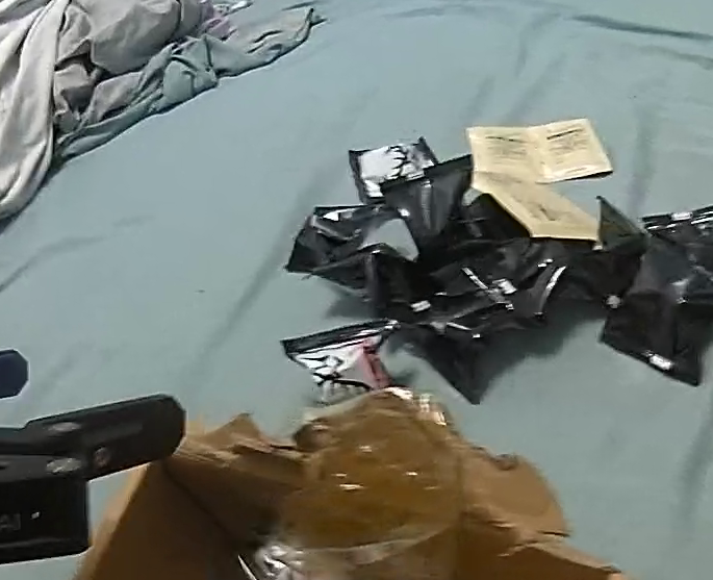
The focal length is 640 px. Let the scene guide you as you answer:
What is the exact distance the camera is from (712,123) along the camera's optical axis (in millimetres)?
441

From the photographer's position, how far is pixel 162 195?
0.555 metres

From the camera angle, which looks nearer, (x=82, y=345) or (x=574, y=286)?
(x=574, y=286)

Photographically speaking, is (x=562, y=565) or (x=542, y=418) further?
(x=542, y=418)

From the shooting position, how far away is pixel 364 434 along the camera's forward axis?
189 millimetres

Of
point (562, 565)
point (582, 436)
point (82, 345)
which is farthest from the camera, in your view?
point (82, 345)

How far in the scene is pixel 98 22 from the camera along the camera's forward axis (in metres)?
0.745

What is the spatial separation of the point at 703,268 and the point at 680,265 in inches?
0.61

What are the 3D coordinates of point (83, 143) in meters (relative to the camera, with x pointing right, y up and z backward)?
(-0.318, 0.190, -0.713)

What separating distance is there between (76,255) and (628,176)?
1.447ft

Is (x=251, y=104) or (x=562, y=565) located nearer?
(x=562, y=565)

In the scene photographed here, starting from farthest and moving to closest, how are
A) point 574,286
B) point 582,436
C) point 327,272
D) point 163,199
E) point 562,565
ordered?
point 163,199 > point 327,272 > point 574,286 > point 582,436 > point 562,565

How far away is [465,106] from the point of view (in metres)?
0.532

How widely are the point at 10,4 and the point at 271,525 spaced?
32.50 inches

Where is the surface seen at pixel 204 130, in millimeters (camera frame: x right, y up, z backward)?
(-153, 170, -644)

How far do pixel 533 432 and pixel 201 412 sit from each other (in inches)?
6.98

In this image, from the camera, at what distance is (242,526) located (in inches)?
10.01

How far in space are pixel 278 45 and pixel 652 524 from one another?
28.23 inches

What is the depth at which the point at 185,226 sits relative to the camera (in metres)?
0.499

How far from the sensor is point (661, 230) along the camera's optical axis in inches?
12.71

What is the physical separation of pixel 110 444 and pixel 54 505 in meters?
0.040

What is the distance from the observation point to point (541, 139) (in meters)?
0.465

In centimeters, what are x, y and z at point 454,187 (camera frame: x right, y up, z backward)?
(5.2, 5.5, -33.8)
